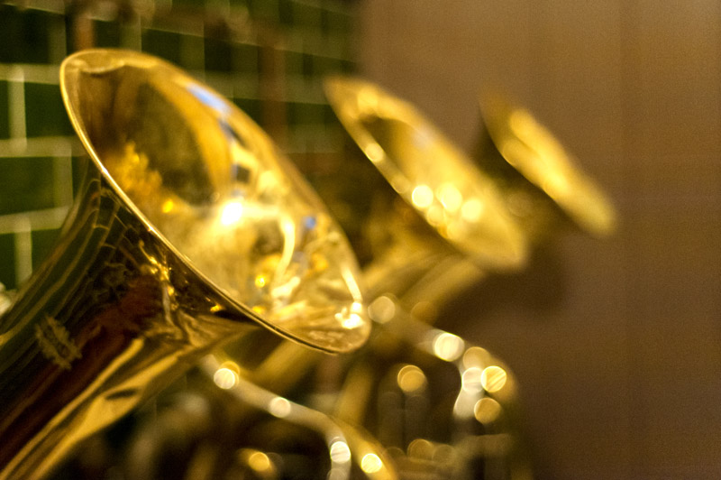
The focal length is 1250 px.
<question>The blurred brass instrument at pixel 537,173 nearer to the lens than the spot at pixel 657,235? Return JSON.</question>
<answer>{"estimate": true}</answer>
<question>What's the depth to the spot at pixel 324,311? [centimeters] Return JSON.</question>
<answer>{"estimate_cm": 85.9}</answer>
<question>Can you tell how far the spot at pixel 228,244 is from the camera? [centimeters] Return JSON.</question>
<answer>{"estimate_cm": 95.3}</answer>
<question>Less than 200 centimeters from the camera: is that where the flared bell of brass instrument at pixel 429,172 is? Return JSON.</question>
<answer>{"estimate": true}</answer>
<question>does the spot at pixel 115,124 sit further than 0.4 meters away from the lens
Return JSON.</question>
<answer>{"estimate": true}</answer>
